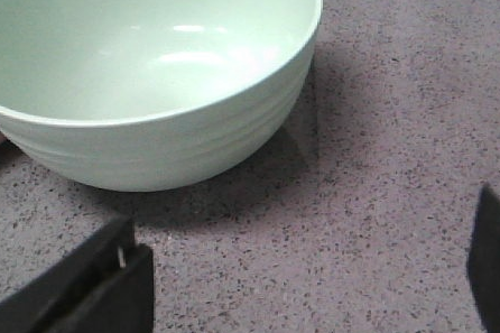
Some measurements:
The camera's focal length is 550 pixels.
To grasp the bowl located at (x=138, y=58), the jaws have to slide left.
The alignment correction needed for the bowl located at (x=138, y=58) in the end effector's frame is 11.7 cm to the left and 3.9 cm down.
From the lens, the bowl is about 39.4 cm away.
